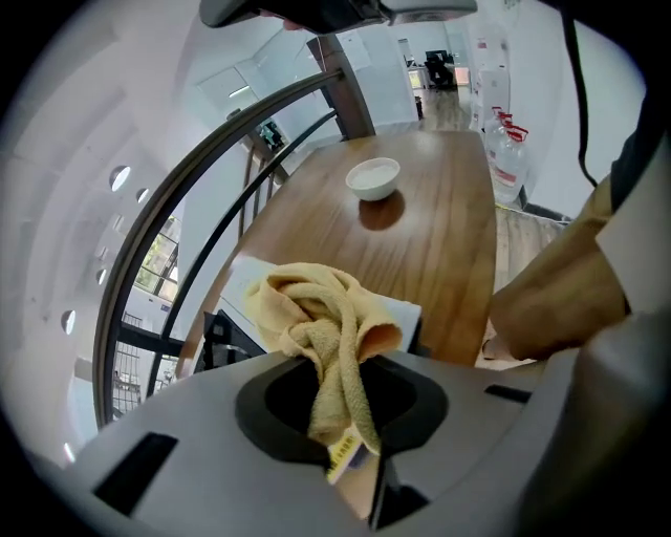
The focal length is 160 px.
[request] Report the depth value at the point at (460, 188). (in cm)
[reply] Maybe 21 centimeters.
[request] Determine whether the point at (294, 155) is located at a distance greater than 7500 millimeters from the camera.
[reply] No
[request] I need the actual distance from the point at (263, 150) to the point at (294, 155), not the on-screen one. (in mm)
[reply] Roughly 1781 millimeters in a straight line.
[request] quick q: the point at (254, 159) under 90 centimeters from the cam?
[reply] No
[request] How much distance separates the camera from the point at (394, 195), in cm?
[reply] About 27 centimeters.
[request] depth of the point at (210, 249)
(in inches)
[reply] 18 inches or so.
